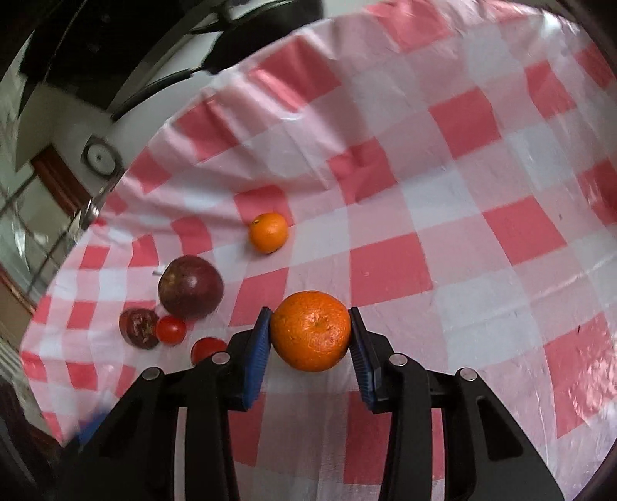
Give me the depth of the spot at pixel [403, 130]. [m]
0.175 metres
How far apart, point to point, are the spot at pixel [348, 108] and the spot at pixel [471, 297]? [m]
0.171 metres
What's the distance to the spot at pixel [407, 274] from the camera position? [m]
0.151 metres
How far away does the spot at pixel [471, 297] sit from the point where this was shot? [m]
0.116 metres
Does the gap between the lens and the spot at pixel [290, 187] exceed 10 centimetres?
yes
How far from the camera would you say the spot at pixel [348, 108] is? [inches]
6.7 inches
